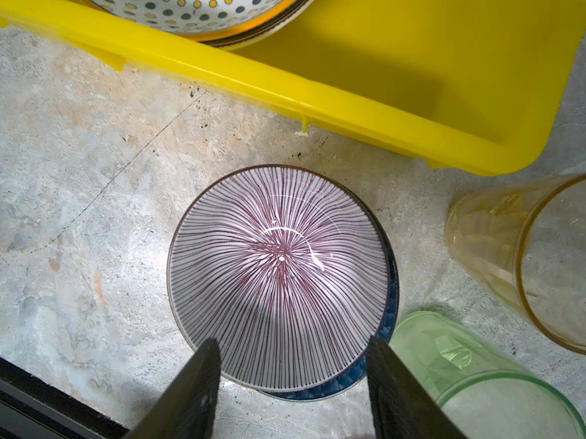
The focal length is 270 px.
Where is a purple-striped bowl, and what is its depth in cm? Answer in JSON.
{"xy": [279, 270], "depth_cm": 18.4}
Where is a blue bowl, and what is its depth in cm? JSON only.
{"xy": [312, 393], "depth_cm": 14.4}
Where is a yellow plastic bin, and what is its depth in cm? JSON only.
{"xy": [271, 83], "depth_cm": 12.1}
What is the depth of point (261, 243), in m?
0.181
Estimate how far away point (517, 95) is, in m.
0.127
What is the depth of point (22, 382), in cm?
24.1
